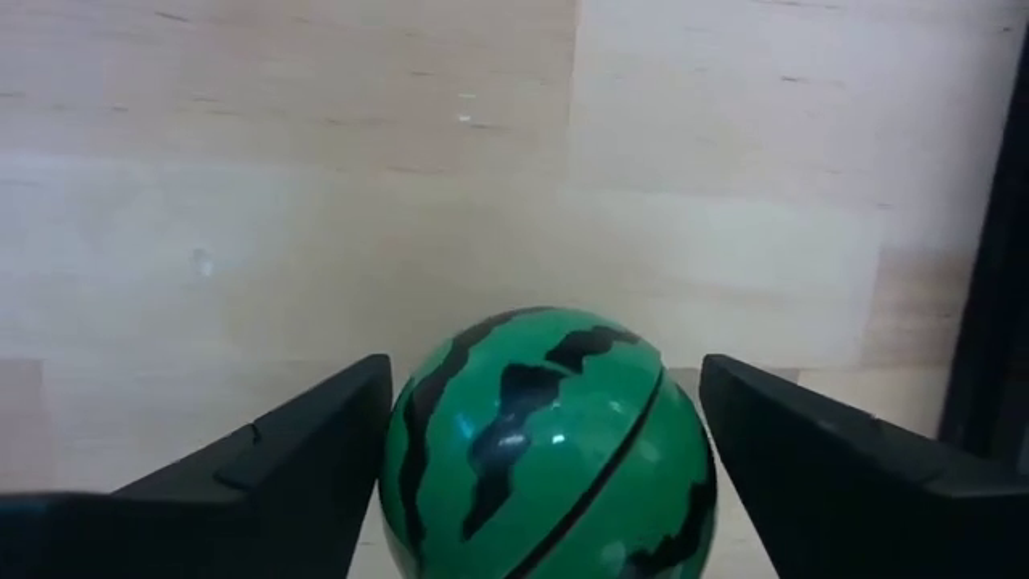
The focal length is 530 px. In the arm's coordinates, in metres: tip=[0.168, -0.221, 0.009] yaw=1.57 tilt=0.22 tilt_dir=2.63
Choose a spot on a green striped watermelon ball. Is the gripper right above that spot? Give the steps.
Green striped watermelon ball: at (547, 451)
Where the gripper would land: (563, 375)
Gap right in the picture ≈ -0.010 m
Gap up in the picture ≈ 0.000 m
Picture right, in the arm's axes = (cos(yaw), sin(yaw)) = (cos(1.57), sin(1.57)) = (0.001, 1.000)
Picture up, in the arm's axes = (-sin(yaw), cos(yaw)) = (-1.000, 0.001)
Move = gap right * picture right + gap up * picture up = -0.010 * (0.001, 1.000) + 0.000 * (-1.000, 0.001) = (0.000, -0.010) m
Target = tip + move = (0.168, -0.221) + (0.000, -0.010) = (0.168, -0.231) m
Distance to move = sqrt(0.000^2 + (-0.010)^2) = 0.010 m
Lined up (within 0.02 m)? 0.010 < 0.02, so yes
